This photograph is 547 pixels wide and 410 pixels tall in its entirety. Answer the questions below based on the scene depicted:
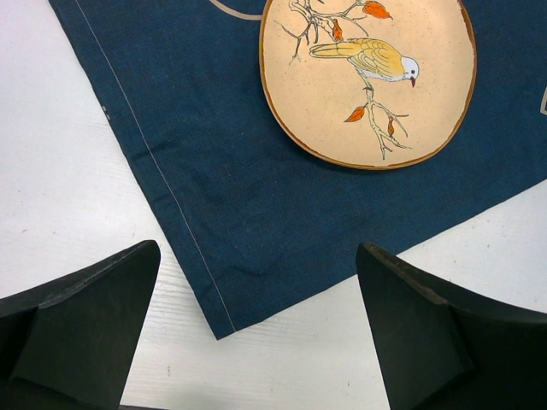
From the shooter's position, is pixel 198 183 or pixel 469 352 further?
pixel 198 183

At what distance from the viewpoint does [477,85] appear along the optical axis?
1.060 ft

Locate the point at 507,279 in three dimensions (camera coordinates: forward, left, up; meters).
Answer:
(0.329, -0.237, -0.069)

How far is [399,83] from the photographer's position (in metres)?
0.306

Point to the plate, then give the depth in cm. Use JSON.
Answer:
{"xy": [367, 76], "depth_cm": 30.3}

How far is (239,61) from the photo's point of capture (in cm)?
29.5

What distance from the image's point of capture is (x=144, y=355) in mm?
288

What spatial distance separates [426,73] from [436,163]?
0.085 meters

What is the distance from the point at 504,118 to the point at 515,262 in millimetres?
144

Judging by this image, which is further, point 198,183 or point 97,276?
point 198,183

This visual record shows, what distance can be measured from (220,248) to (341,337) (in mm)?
140

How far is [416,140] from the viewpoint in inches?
11.88

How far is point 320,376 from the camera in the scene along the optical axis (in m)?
0.307

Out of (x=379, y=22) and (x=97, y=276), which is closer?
(x=97, y=276)

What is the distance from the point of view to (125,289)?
116mm

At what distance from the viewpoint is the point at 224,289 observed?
291mm

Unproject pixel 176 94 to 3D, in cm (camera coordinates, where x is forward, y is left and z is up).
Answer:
(28.9, 8.1, 10.1)

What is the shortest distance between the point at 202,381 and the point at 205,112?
238mm
